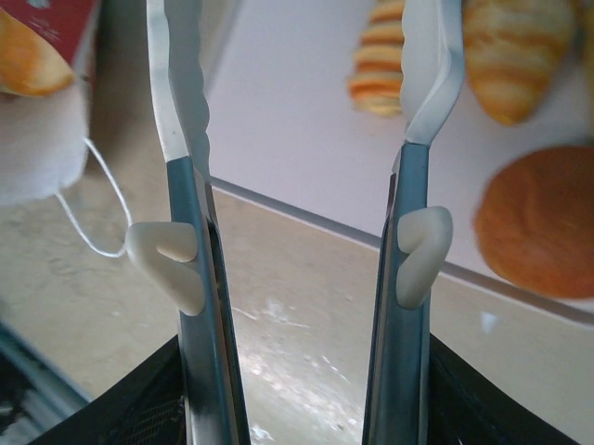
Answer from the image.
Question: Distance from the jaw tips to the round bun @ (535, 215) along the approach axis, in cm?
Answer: 11 centimetres

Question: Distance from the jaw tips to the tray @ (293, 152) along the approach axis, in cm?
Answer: 24 centimetres

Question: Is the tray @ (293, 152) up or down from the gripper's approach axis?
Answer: Down

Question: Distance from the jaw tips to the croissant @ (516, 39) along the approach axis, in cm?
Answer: 18 centimetres

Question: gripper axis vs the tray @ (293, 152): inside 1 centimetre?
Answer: No

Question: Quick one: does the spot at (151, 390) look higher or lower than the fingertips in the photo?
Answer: Lower

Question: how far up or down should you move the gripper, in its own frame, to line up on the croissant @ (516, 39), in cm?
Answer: 7 centimetres up

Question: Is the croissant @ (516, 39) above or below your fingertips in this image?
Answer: Above

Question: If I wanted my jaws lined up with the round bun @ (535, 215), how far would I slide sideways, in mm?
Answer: 130 millimetres right

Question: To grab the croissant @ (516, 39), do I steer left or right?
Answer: Right

